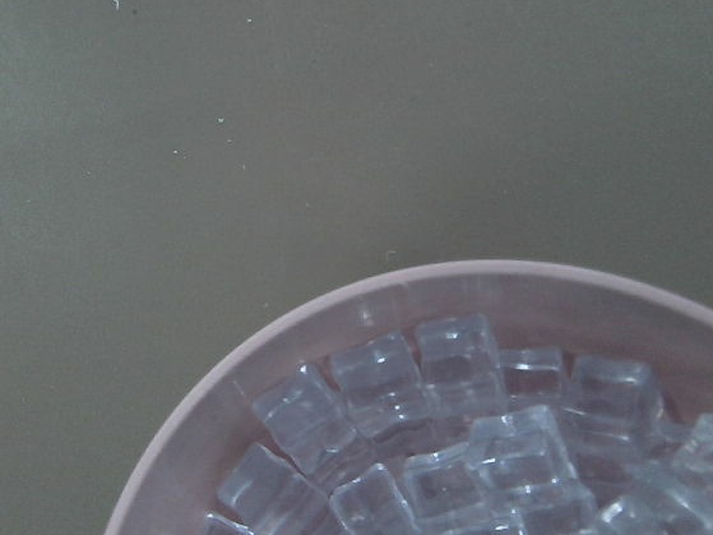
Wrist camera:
Carrying the ice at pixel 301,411 to the pink bowl at pixel 537,303 means a horizontal move to the right in the frame.
Toward the pink bowl at pixel 537,303, the ice must move in the image in this vertical direction: up.
